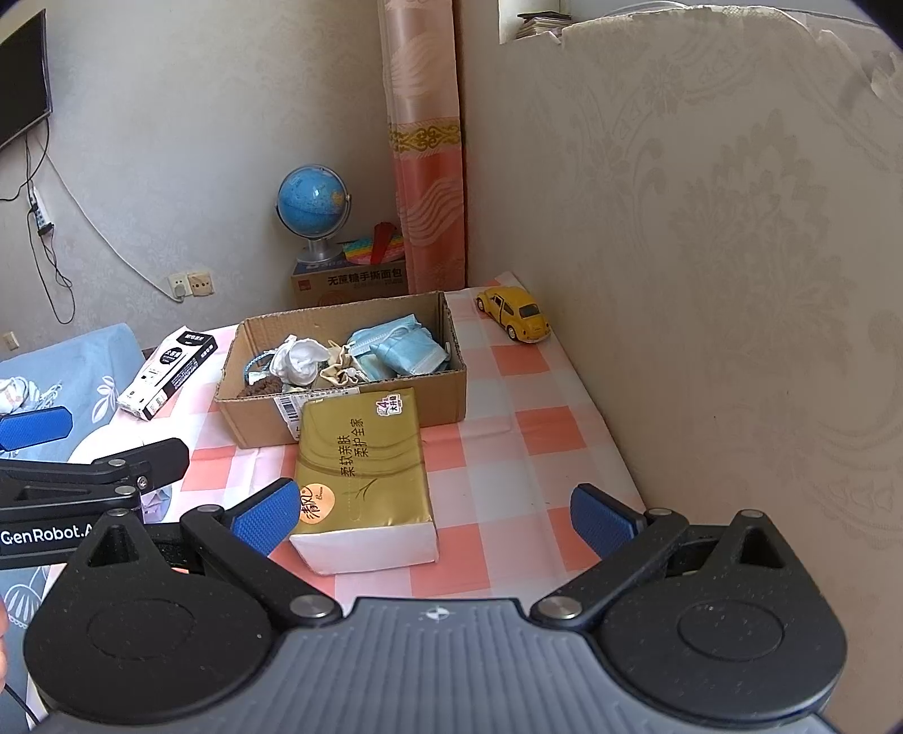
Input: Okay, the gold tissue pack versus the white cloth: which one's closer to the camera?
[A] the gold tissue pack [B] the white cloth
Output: [A] the gold tissue pack
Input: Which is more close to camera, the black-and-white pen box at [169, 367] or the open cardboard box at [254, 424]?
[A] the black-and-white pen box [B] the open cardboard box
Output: [B] the open cardboard box
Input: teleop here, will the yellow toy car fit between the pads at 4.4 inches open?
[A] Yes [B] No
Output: [A] Yes
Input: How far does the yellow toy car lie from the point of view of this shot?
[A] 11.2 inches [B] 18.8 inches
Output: [B] 18.8 inches
